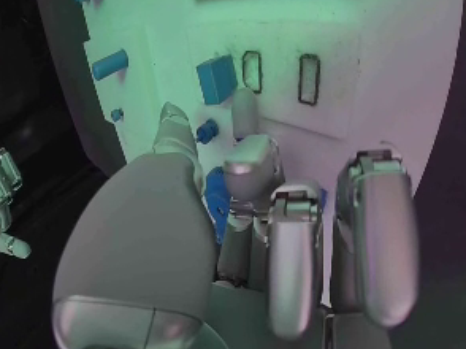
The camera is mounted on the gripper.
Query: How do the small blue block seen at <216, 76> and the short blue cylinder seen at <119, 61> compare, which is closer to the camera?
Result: The small blue block
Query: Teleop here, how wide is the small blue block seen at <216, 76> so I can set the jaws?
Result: 2.6 cm
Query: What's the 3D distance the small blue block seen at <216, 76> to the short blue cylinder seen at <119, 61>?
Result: 12.9 cm
